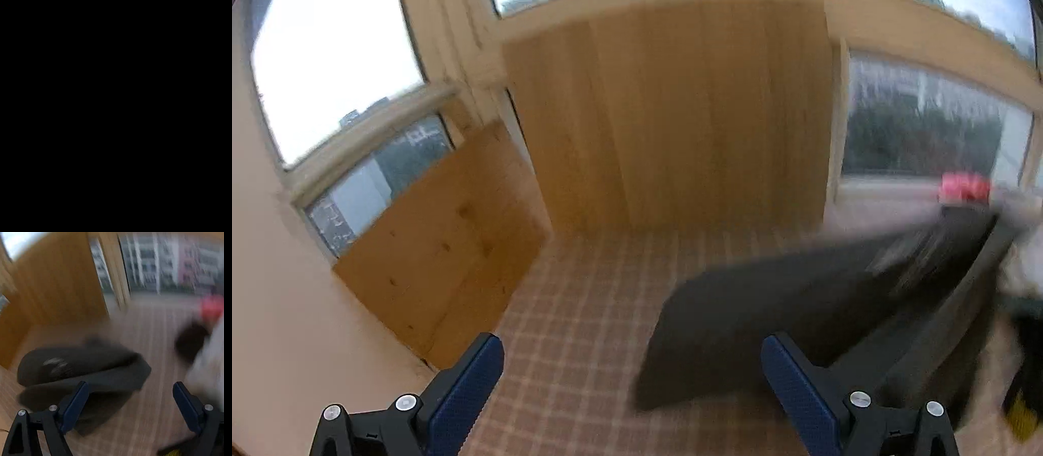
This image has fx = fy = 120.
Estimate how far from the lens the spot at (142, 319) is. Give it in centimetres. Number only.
48.2
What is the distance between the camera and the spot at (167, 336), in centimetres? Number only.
39.7
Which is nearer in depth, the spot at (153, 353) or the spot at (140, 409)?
spot at (140, 409)
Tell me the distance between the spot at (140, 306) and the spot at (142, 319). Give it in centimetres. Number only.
8.4
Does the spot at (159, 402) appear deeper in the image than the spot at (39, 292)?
No.
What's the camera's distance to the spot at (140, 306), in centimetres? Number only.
52.9
